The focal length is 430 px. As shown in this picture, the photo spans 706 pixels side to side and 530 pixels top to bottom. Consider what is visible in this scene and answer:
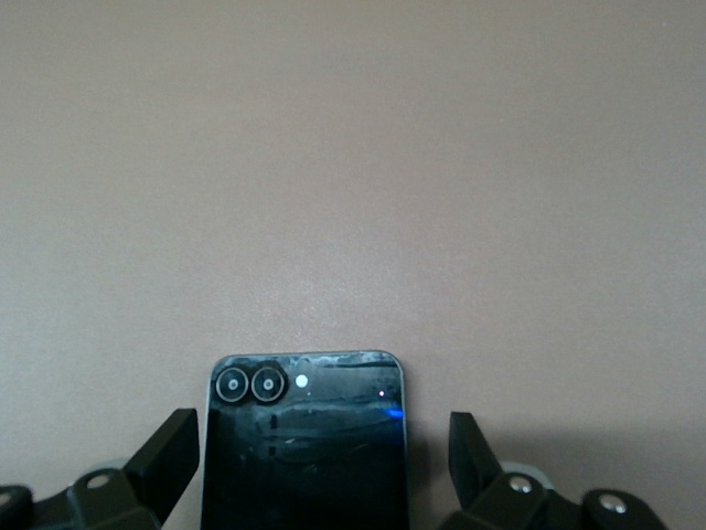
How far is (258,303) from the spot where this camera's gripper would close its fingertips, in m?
0.055

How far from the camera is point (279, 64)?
209 mm

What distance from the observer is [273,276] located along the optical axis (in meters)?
0.179

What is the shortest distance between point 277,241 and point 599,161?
139 millimetres

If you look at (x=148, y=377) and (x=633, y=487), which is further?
(x=148, y=377)

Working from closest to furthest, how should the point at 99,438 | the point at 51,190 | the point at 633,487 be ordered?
1. the point at 633,487
2. the point at 99,438
3. the point at 51,190

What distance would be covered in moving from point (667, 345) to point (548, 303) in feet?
0.143

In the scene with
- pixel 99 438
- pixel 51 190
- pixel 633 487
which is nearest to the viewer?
pixel 633 487

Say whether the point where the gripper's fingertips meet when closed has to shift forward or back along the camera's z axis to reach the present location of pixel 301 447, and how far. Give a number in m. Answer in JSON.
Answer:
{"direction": "back", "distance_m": 0.019}

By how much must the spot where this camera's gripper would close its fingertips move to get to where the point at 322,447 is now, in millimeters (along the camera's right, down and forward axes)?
(0, 2, -19)

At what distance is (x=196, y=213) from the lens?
0.191 meters

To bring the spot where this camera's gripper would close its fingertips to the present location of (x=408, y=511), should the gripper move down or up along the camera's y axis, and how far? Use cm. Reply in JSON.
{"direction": "down", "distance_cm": 2.1}

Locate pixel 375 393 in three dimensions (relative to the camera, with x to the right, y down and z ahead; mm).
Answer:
(7, 44, 149)

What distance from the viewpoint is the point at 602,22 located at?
0.195 metres

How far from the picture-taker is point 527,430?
152 millimetres

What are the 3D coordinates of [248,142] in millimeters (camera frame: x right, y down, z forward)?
(-50, -58, 198)

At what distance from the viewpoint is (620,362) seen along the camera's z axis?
0.155 metres

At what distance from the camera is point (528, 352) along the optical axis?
0.523 feet

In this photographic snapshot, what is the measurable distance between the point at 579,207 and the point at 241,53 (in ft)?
0.575

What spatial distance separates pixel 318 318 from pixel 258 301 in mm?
26

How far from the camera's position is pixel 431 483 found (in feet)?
0.496

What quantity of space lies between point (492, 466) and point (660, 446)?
0.075 metres

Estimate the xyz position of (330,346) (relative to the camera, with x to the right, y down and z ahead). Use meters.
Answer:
(-0.010, 0.031, 0.168)

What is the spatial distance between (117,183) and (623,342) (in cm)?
22.6

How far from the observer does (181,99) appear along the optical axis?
21.0 cm

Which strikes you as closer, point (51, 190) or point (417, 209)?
point (417, 209)
